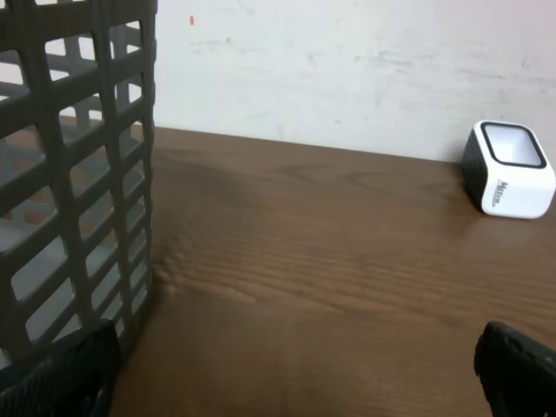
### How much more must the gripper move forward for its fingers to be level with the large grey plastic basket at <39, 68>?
5.6 cm

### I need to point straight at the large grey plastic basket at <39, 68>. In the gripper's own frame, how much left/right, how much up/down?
8.1 cm to the left, 6.0 cm up

